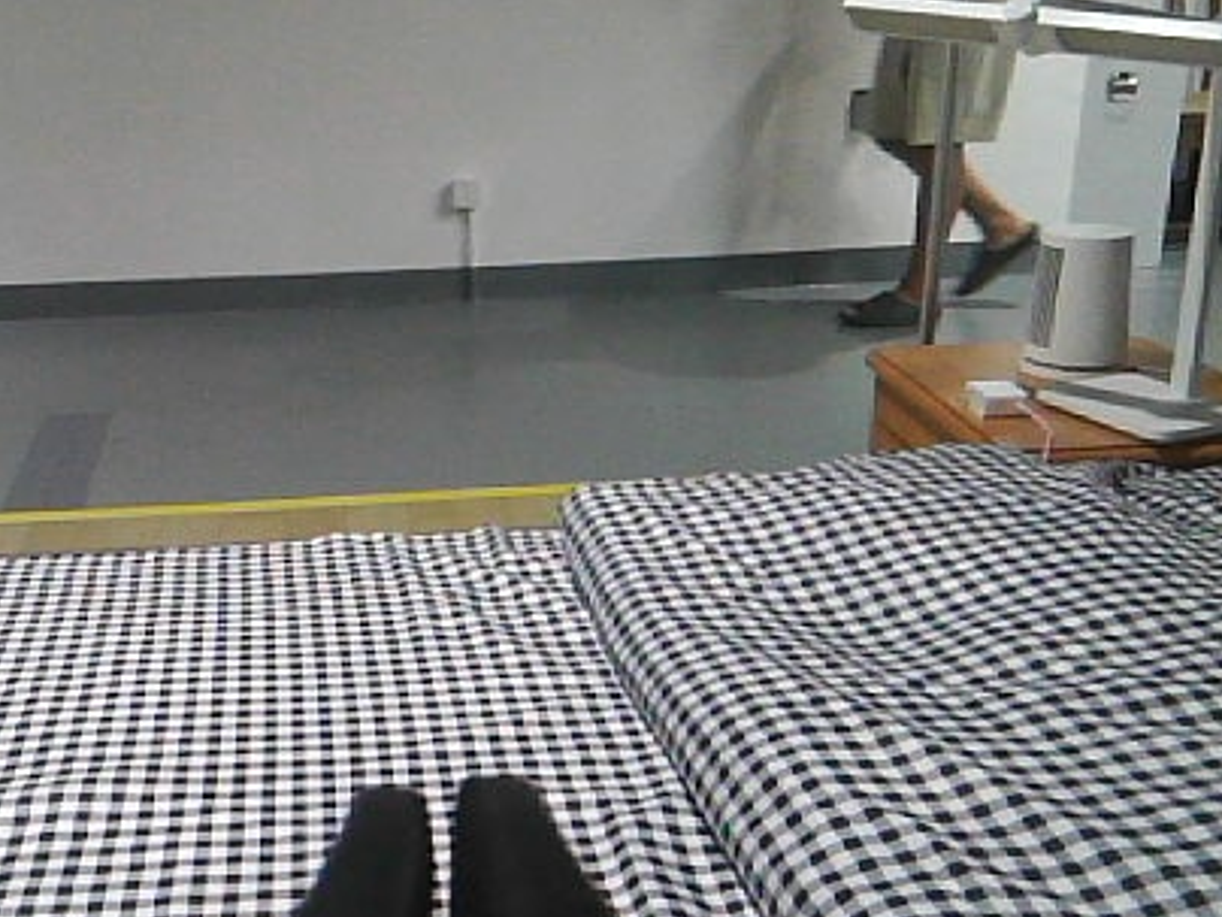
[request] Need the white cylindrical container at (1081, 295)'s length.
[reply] That's around 182 mm.
